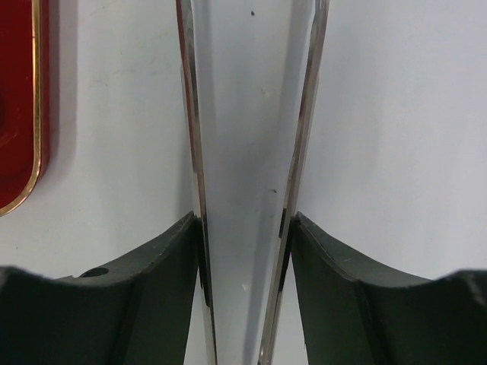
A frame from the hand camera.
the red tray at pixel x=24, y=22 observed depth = 13 centimeters
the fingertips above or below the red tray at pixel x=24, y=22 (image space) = below
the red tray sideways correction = left by 10 centimeters
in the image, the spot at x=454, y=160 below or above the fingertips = above
